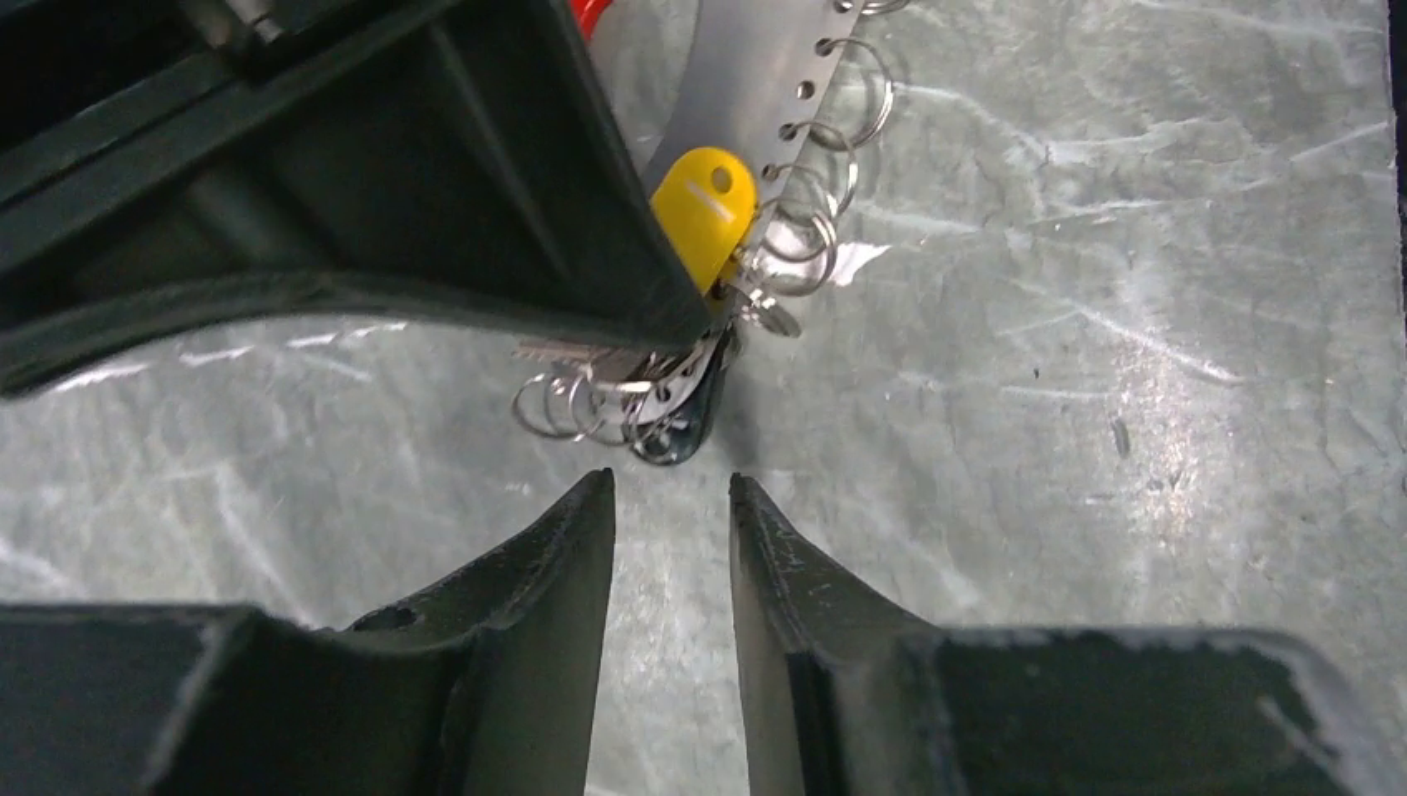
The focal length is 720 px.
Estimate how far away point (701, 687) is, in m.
0.193
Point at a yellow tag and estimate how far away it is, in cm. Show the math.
Position in the image: (705, 194)
Edge pixels: (657, 188), (743, 239)
Size in the image = √((743 − 657)² + (239 − 188)²) = 100 px
Physical size ≈ 2.3 cm
Distance = focal length × physical size / size in the image = 720 × 2.3 / 100 = 16.6 cm
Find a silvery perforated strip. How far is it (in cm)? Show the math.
Position in the image: (754, 58)
Edge pixels: (681, 76), (811, 119)
Size in the image = √((811 − 681)² + (119 − 76)²) = 137 px
Physical size ≈ 3.4 cm
Distance = focal length × physical size / size in the image = 720 × 3.4 / 137 = 17.9 cm
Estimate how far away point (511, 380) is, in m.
0.196
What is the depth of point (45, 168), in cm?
7.9
